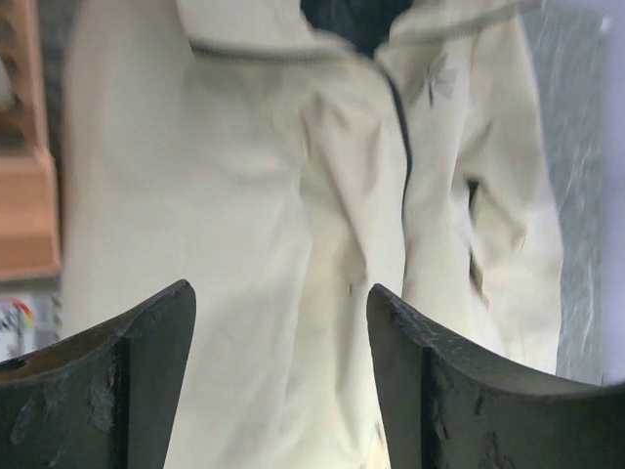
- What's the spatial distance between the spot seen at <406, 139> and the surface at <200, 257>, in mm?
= 217
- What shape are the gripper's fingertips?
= Tapered, with rounded tips
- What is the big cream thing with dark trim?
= It is a piece of clothing that looks like a jacket.
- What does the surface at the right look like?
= Grey and speckled
